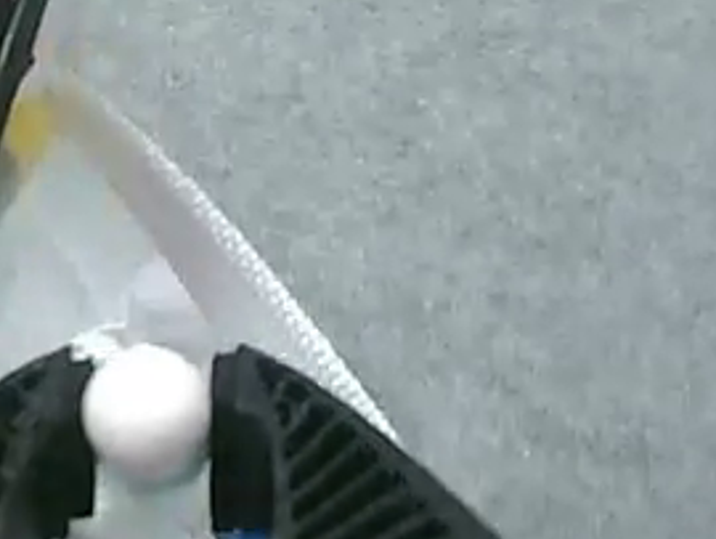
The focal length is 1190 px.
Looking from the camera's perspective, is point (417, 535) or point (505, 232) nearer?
point (417, 535)

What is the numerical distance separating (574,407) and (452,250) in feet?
0.19

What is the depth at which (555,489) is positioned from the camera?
1.115 feet

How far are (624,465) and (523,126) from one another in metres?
0.12

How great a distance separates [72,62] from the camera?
37.6cm

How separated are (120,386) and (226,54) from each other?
0.915 feet

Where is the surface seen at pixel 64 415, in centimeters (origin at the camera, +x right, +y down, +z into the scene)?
(-2.9, 1.5, 11.9)

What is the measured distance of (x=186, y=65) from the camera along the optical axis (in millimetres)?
385

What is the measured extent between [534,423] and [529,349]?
2.3cm

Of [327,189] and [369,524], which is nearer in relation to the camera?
[369,524]

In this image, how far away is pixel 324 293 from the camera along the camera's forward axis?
35.5 centimetres

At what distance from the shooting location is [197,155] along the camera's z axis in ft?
1.21

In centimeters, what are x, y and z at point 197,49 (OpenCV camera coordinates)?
(-5.3, -7.3, 38.9)

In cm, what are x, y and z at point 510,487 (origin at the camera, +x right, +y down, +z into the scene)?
(4.1, 5.9, 33.7)

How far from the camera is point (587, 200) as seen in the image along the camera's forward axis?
39.1 cm

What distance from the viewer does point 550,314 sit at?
0.37 metres

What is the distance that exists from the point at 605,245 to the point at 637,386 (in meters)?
0.05

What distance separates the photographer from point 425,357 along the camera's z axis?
1.153 feet

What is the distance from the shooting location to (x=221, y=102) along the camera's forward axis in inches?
14.97

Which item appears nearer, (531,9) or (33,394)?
(33,394)
